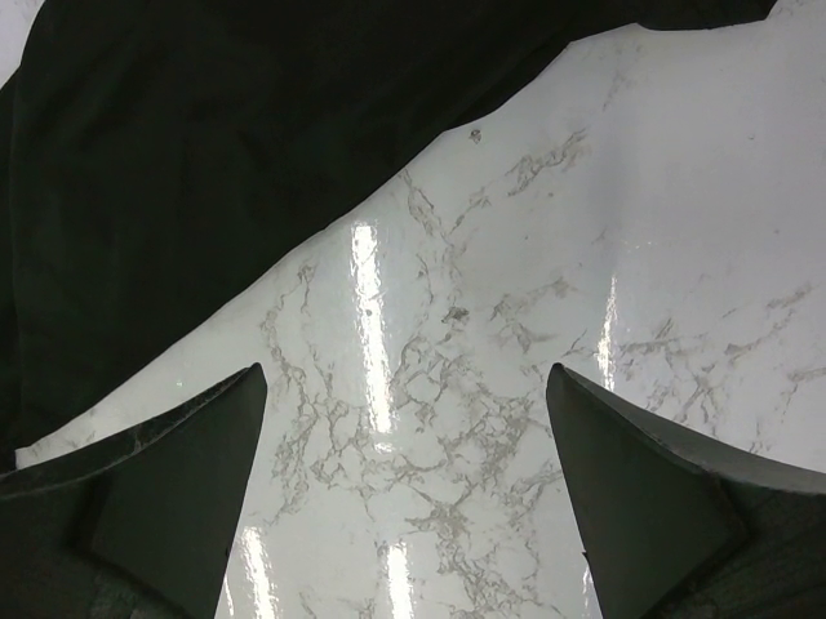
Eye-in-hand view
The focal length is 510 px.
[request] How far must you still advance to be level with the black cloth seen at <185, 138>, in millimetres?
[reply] 141 millimetres forward.
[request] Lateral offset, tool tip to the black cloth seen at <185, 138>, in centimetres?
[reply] Estimate: 10.7 centimetres left.
